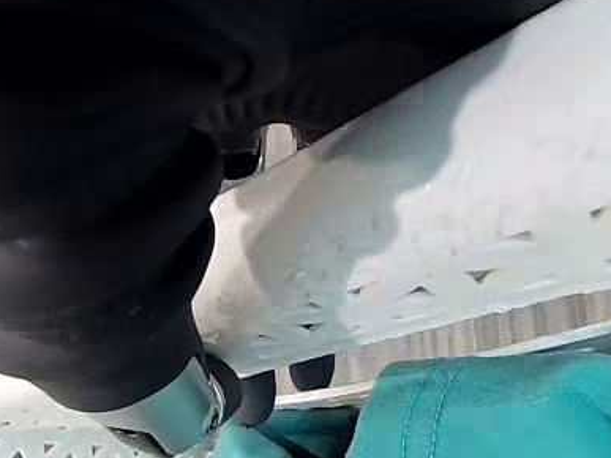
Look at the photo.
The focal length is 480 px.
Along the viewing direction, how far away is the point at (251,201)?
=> Approximately 8.9 cm.
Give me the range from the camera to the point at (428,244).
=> Its depth is about 7.8 cm.
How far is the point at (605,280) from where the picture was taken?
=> Maybe 8.2 cm.
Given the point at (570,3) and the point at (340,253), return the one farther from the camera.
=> The point at (340,253) is more distant.
